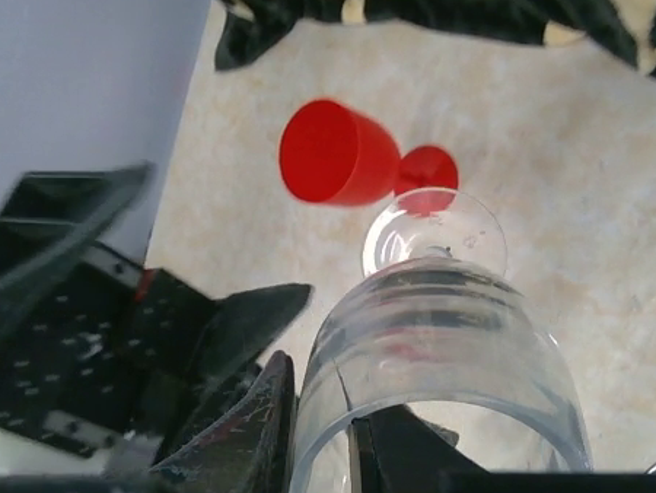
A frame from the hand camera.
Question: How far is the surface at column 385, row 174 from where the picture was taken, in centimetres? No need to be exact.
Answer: 46 centimetres

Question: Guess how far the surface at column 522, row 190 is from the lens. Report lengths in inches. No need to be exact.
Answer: 20 inches

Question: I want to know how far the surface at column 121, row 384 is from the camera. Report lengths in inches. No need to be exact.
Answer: 11 inches

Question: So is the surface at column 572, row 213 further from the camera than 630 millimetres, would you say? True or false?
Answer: False

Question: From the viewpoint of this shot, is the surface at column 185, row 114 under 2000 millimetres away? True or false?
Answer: True

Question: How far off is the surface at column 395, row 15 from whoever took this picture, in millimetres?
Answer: 593 millimetres

